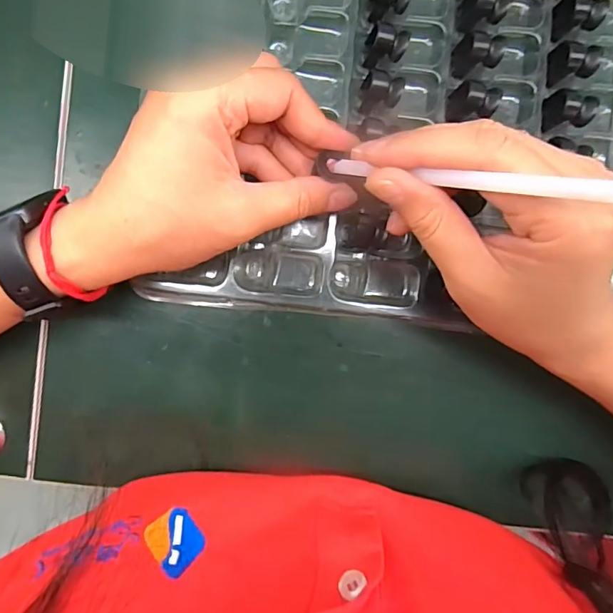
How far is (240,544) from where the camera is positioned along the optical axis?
22.3cm

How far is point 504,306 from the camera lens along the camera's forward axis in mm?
195

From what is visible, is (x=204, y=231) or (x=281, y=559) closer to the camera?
(x=204, y=231)

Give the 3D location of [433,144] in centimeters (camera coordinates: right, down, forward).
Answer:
(4.8, -6.3, 18.8)

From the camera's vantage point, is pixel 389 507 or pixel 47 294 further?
pixel 389 507

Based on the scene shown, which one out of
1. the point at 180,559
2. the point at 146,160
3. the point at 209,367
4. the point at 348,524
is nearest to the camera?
the point at 146,160

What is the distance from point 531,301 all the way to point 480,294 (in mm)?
18

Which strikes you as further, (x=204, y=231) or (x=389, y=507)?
(x=389, y=507)

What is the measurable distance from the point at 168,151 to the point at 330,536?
18.2 cm

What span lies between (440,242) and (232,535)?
0.157 meters

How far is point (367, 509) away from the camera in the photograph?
25.2 cm

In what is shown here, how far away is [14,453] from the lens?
0.885ft

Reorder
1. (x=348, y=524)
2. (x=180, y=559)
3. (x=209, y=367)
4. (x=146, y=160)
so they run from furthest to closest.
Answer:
(x=209, y=367) > (x=348, y=524) > (x=180, y=559) > (x=146, y=160)

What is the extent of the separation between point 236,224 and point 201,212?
15 mm

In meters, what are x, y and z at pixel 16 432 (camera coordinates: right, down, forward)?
(-0.164, 0.070, 0.270)

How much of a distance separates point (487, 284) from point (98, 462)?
224 mm

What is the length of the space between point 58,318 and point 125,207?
119mm

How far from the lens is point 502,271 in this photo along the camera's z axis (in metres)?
0.188

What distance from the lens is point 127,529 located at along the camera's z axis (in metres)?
0.213

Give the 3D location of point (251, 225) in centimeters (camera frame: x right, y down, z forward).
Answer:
(-2.3, -3.4, 20.0)

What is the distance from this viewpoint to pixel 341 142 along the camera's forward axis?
0.215 meters

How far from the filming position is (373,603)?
0.207 m

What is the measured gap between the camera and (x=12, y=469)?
270 millimetres
